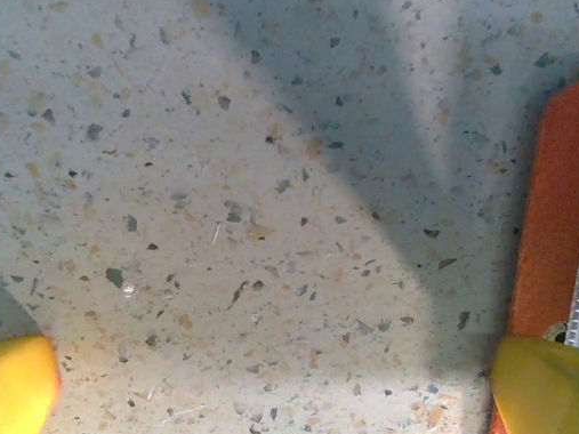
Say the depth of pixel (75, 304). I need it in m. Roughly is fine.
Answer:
0.09 m
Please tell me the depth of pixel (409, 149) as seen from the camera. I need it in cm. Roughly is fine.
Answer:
8 cm
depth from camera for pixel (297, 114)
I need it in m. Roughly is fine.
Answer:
0.08 m
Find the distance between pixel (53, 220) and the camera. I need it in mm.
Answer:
82 mm
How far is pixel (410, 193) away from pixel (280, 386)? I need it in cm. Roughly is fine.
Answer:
5 cm
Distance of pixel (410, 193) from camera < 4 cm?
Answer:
No
